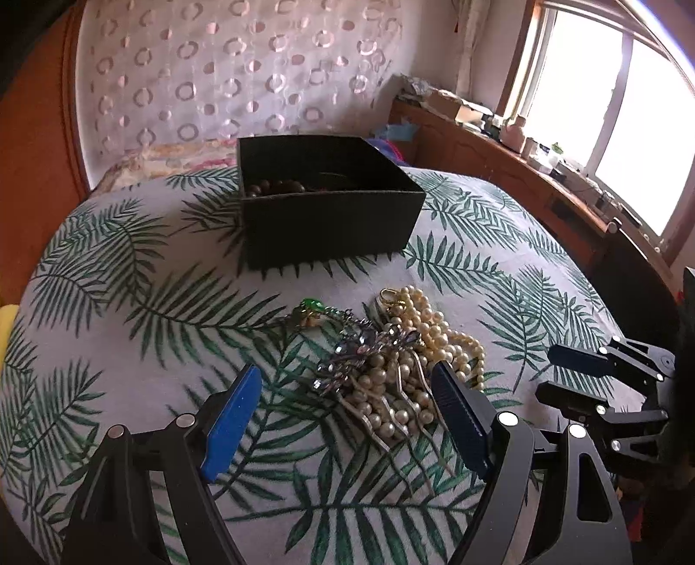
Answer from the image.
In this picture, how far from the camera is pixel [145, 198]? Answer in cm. about 21.6 centimeters
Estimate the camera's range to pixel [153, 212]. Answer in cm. about 20.3 centimeters
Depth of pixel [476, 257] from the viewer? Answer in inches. about 9.4 inches
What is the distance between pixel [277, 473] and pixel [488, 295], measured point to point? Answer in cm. about 20.2 centimeters
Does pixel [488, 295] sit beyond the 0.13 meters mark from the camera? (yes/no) yes
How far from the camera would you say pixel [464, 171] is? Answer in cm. about 138.0 centimeters
